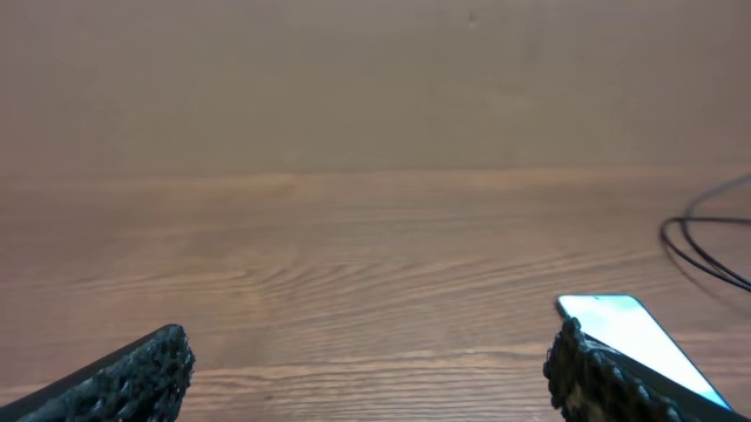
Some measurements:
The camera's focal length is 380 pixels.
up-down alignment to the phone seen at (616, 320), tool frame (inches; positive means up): -6.2
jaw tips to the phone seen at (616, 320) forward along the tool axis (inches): 7.2
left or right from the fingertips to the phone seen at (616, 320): right
